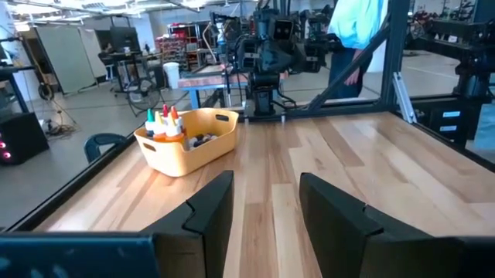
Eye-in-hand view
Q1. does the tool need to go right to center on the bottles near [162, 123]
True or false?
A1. false

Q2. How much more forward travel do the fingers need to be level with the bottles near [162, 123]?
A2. 360 mm forward.

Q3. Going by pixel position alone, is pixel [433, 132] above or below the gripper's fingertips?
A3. Above.

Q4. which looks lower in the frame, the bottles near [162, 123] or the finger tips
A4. The finger tips.

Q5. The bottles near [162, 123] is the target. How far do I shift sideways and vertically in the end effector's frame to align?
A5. 176 mm left; 75 mm down.

